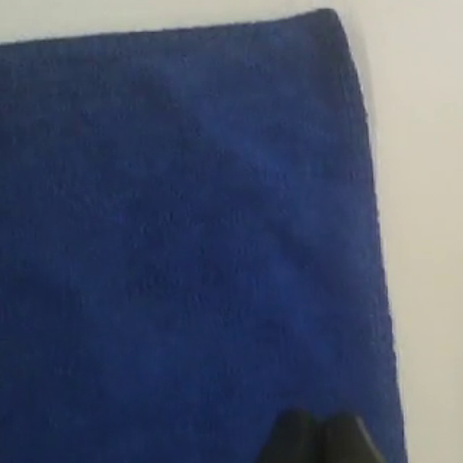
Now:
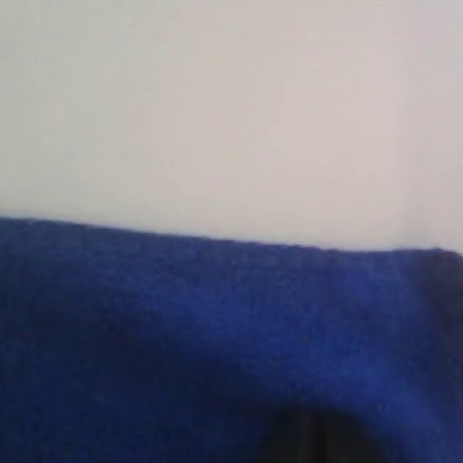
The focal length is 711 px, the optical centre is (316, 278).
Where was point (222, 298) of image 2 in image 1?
[194, 53]
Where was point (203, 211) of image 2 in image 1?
[180, 19]
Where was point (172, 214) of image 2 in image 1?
[164, 22]
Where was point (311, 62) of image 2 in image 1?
out of view
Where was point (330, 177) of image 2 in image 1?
out of view
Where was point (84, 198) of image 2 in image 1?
[116, 18]
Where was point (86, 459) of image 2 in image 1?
[133, 137]
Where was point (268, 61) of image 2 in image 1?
out of view
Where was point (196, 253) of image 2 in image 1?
[178, 35]
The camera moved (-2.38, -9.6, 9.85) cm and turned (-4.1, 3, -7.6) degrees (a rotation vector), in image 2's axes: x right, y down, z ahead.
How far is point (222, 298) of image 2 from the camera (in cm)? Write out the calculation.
In image 1: (194, 53)
Lens distortion: small
With the camera's turn undone = (194, 53) rotated by (4.1, -3, 7.6) degrees = (187, -24)
Parallax in y = -24 − 298 = -322 px
Pixels from centre = -24 − 278 = -302 px
Depth = (focal length × move down − pixels from centre × move ahead) / parallax = (711 × (-9.6) − (-302) × 9.85) / (-322) = (-6825.6 − (-2974.7)) / (-322) = -3850.9 / (-322) = 12.0 cm
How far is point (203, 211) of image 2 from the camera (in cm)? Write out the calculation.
In image 1: (180, 19)
Lens distortion: small
With the camera's turn undone = (180, 19) rotated by (4.1, -3, 7.6) degrees = (177, -62)
Parallax in y = -62 − 211 = -273 px
Pixels from centre = -62 − 278 = -340 px
Depth = (focal length × move down − pixels from centre × move ahead) / parallax = (711 × (-9.6) − (-340) × 9.85) / (-273) = (-6825.6 − (-3349)) / (-273) = -3476.6 / (-273) = 12.7 cm
